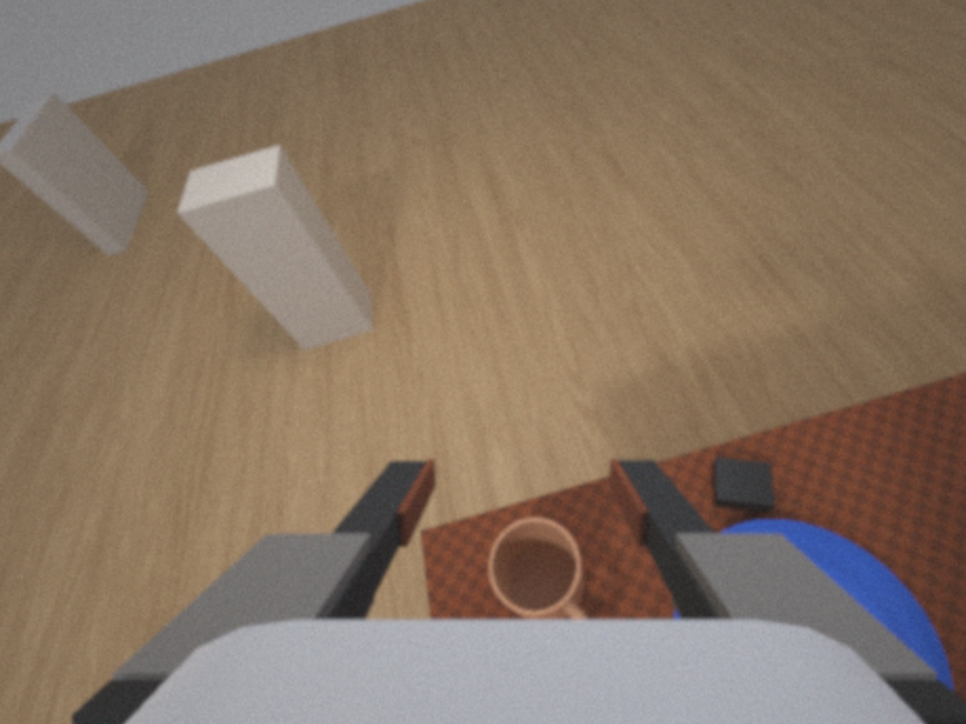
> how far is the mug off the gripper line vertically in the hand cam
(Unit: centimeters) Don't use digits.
Down by twenty-one centimetres.
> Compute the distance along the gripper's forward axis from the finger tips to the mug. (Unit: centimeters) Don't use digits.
Twenty-six centimetres.
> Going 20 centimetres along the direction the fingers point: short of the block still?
Yes.
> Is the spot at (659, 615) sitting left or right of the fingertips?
Right.
